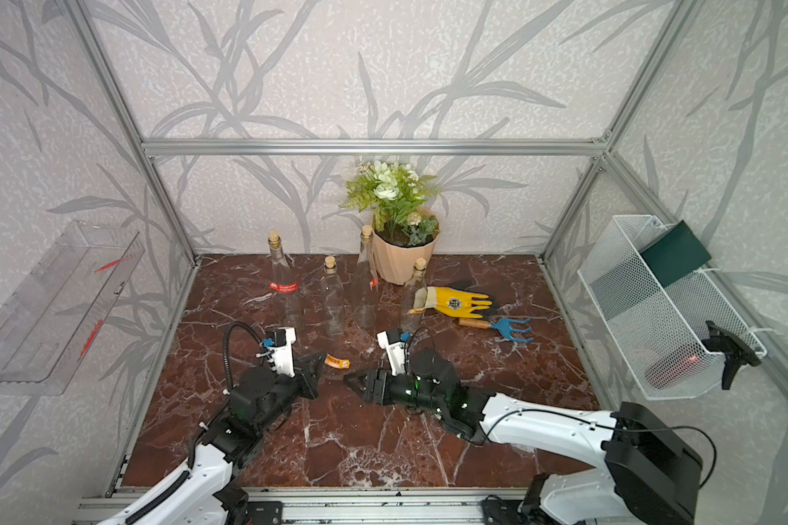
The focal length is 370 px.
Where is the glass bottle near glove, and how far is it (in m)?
(415, 291), 1.075 m
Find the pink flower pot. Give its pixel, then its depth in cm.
(394, 264), 106.5 cm
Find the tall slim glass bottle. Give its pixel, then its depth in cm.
(366, 291), 101.1 cm
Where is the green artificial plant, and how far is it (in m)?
(395, 195), 0.958 m
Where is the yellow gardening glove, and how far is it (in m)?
(446, 301), 1.094 m
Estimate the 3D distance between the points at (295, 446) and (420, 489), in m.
0.290
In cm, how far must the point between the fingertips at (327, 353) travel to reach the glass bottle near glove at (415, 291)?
39.5
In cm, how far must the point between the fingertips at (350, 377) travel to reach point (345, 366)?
3.3
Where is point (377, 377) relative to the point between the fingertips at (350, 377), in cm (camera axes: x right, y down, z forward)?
5.1, -1.8, -7.3
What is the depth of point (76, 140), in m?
0.771
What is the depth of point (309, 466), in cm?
82.2
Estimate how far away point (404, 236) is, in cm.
110.6
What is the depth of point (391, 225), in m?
1.053
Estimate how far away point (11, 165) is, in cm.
62.5
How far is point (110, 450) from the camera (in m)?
0.883
